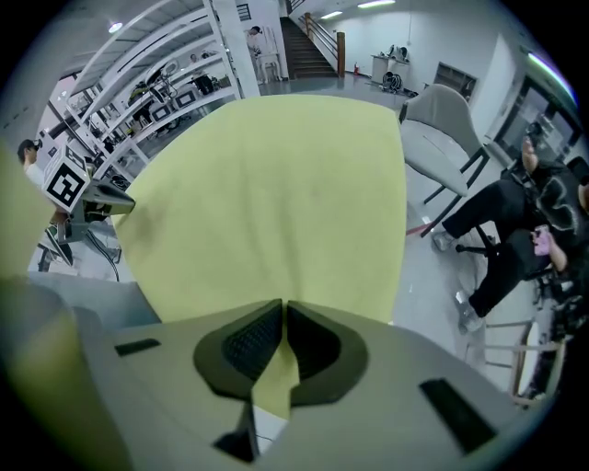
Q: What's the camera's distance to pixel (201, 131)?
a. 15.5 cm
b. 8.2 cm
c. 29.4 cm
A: c.
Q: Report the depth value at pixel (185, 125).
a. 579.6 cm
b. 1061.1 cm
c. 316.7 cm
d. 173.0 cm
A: d.
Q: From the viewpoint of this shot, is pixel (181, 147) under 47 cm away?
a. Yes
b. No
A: a.
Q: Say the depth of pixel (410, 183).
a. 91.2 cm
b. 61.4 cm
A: a.
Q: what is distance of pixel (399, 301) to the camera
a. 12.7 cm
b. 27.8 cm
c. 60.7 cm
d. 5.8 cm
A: c.
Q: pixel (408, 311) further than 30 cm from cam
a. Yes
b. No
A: a.
